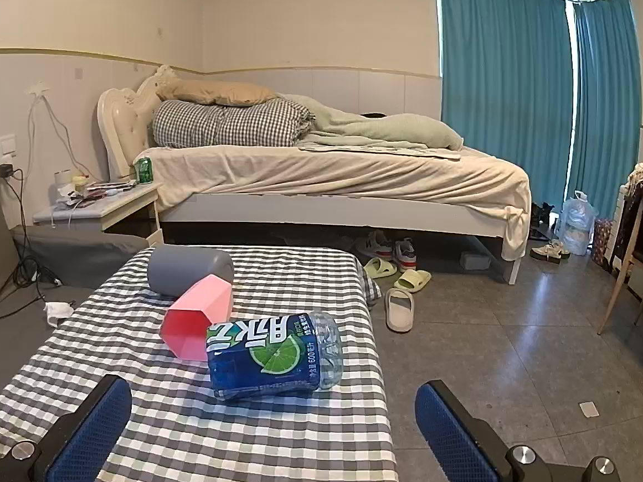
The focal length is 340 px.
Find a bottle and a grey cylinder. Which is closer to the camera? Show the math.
Bottle: at (276, 354), depth ~ 26.8 cm
Grey cylinder: at (175, 267), depth ~ 42.7 cm
Depths: 26.8 < 42.7
Answer: bottle
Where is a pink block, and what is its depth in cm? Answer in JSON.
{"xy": [206, 304], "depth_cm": 33.2}
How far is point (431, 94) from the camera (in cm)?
243.7
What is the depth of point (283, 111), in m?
1.586
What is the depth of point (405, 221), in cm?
145.2
